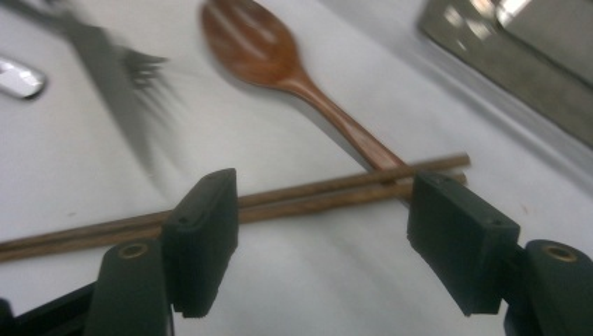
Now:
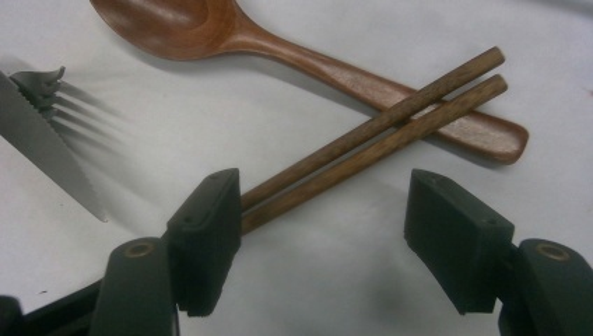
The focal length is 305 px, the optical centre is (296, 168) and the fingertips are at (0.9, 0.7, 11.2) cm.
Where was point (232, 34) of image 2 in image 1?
[289, 78]
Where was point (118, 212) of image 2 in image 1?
[157, 172]
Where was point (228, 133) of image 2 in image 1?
[260, 146]
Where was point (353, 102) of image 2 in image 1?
[357, 156]
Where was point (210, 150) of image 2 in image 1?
[242, 153]
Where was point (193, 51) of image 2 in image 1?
[257, 78]
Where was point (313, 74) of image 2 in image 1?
[337, 127]
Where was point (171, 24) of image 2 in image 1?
[248, 54]
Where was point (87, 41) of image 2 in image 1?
[180, 42]
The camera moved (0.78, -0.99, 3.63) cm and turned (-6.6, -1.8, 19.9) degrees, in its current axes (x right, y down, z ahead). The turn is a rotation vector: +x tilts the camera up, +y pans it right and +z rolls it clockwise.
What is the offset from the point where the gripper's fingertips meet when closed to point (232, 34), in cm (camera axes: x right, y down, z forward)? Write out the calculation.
Same point in image 1: (289, 78)
Lens distortion: small
Without the rotation = (289, 78) rotated by (6.6, 1.8, -19.9) degrees = (261, 46)
Parallax in x = 261 - 232 = 29 px
Pixels from centre = 261 - 296 = -35 px
Depth = (focal length · move right - pixels from centre · move ahead) / parallax = (305 · 0.78 - (-35) · 3.63) / 29 = (237.9 - (-127.05)) / 29 = 364.95 / 29 = 12.6 cm
Right of the camera = (x - centre x) · depth / focal length = (232 - 296) · 12.6 / 305 = -2.6 cm
Down from the camera = (y - centre y) · depth / focal length = (34 - 168) · 12.6 / 305 = -5.5 cm
From the fingertips = (right, down, depth) - fingertips = (-2.6, -5.5, 12.6) - (0.9, 0.7, 11.2) = (-3.5, -6.2, 1.4) cm
If I closed now, would that point be between the fingertips? no
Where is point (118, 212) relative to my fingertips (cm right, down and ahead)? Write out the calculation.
Same point in image 1: (157, 172)
Lens distortion: small
Without the rotation = (157, 172) rotated by (6.6, 1.8, -19.9) degrees = (172, 182)
Parallax in x = 172 - 118 = 54 px
Pixels from centre = 172 - 296 = -124 px
Depth = (focal length · move right - pixels from centre · move ahead) / parallax = (305 · 0.78 - (-124) · 3.63) / 54 = (237.9 - (-450.12)) / 54 = 688.02 / 54 = 12.7 cm
Right of the camera = (x - centre x) · depth / focal length = (118 - 296) · 12.7 / 305 = -7.4 cm
Down from the camera = (y - centre y) · depth / focal length = (212 - 168) · 12.7 / 305 = 1.8 cm
From the fingertips = (right, down, depth) - fingertips = (-7.4, 1.8, 12.7) - (0.9, 0.7, 11.2) = (-8.3, 1.1, 1.5) cm
If I closed now, would that point be between the fingertips? no
